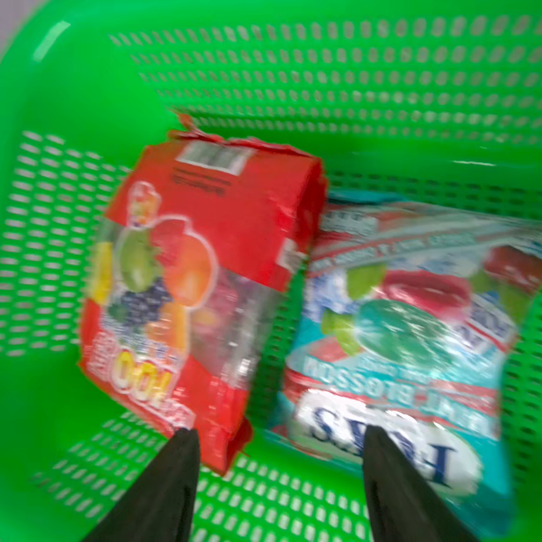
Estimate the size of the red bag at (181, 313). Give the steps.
Real span: about 16.2 cm
Edge pixels: (147, 421), (236, 140)
Span in pixels = sqrt((236 - 147)^2 + (421 - 140)^2) = 295 px
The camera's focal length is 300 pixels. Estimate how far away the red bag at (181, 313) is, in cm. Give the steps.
Depth = focal length * real span / span in pixels = 300 * 16.2 / 295 = 16.5 cm
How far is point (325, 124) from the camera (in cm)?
18.8
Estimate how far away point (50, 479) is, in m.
0.16
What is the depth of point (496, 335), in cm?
14.2
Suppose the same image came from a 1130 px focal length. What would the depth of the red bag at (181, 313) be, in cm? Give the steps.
Depth = focal length * real span / span in pixels = 1130 * 16.2 / 295 = 62.1 cm
